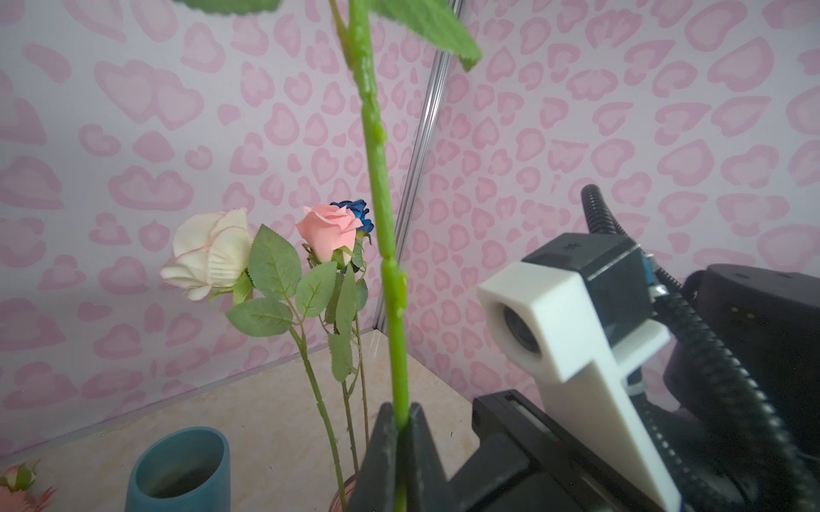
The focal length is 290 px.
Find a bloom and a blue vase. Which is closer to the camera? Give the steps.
Bloom: at (212, 239), depth ≈ 22.8 cm
Blue vase: at (180, 473), depth ≈ 28.2 cm
Comparison: 22.8 < 28.2
Answer: bloom
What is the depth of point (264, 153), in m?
0.556
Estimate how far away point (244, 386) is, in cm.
61.5
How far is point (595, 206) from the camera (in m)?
0.141
